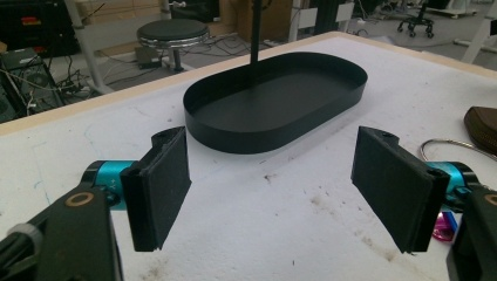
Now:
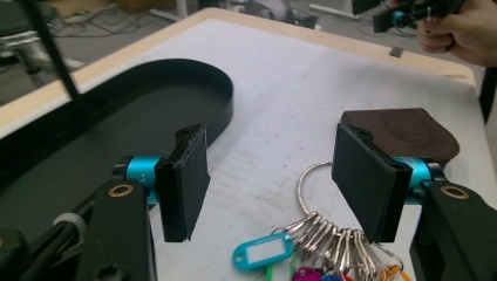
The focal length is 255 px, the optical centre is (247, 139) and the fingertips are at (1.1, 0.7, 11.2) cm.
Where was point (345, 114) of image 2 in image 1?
[472, 109]
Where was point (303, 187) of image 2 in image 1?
[424, 150]
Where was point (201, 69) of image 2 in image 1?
[338, 63]
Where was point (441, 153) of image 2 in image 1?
out of view
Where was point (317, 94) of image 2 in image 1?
[439, 97]
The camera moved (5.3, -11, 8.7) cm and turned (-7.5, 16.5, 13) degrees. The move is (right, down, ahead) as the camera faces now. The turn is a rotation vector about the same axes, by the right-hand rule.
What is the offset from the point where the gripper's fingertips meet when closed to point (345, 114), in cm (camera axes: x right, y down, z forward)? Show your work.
In image 1: (472, 109)
Lens distortion: small
With the camera's turn undone = (472, 109) rotated by (7.5, -16.5, -13) degrees = (357, 47)
Disparity in y = 47 - 114 = -67 px
Pixels from centre = 47 - 139 = -92 px
Depth = (focal length * move down - pixels from centre * move ahead) / disparity = (255 * (-11) - (-92) * 8.7) / (-67) = (-2805 - (-800.4)) / (-67) = -2004.6 / (-67) = 29.9 cm
Right of the camera = (x - centre x) * depth / focal length = (345 - 247) * 29.9 / 255 = 11.5 cm
Down from the camera = (y - centre y) * depth / focal length = (114 - 139) * 29.9 / 255 = -2.9 cm
Offset = (right, down, depth) - fingertips = (11.5, -2.9, 29.9) - (1.1, 0.7, 11.2) = (10.4, -3.6, 18.7) cm
Between the fingers? no
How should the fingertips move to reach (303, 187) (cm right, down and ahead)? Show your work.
In image 1: (424, 150)
Lens distortion: small
With the camera's turn undone = (424, 150) rotated by (7.5, -16.5, -13) degrees = (328, 90)
Disparity in y = 90 - 187 = -97 px
Pixels from centre = 90 - 139 = -49 px
Depth = (focal length * move down - pixels from centre * move ahead) / disparity = (255 * (-11) - (-49) * 8.7) / (-97) = (-2805 - (-426.3)) / (-97) = -2378.7 / (-97) = 24.5 cm
Right of the camera = (x - centre x) * depth / focal length = (303 - 247) * 24.5 / 255 = 5.4 cm
Down from the camera = (y - centre y) * depth / focal length = (187 - 139) * 24.5 / 255 = 4.6 cm
Offset = (right, down, depth) - fingertips = (5.4, 4.6, 24.5) - (1.1, 0.7, 11.2) = (4.3, 3.9, 13.3) cm
Between the fingers? no
